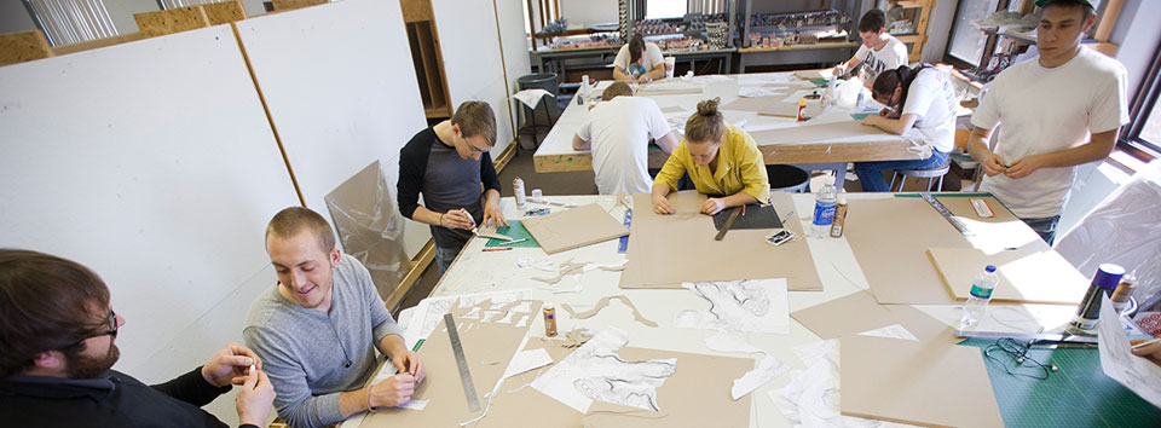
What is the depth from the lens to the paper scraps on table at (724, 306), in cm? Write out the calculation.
Opposite edges: (674, 318), (790, 318)
Physical span across the view ≈ 35.9 cm
Span in pixels = 790 - 674 = 116 px
Focal length ≈ 460 px
Distance = focal length × physical span / span in pixels = 460 × 35.9 / 116 = 142.4 cm
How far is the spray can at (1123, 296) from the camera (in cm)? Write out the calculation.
Opposite edges: (1126, 273), (1126, 313)
Physical span across the view ≈ 10.3 cm
Span in pixels = 313 - 273 = 40 px
Distance = focal length × physical span / span in pixels = 460 × 10.3 / 40 = 118.5 cm
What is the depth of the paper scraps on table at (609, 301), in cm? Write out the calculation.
Opposite edges: (567, 312), (656, 322)
Physical span across the view ≈ 29.0 cm
Span in pixels = √((656 - 567)² + (322 - 312)²) = 90 px
Distance = focal length × physical span / span in pixels = 460 × 29.0 / 90 = 148.2 cm
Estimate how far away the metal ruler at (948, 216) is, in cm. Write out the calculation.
Opposite edges: (924, 192), (969, 234)
Physical span across the view ≈ 24.3 cm
Span in pixels = √((969 - 924)² + (234 - 192)²) = 62 px
Distance = focal length × physical span / span in pixels = 460 × 24.3 / 62 = 180.3 cm
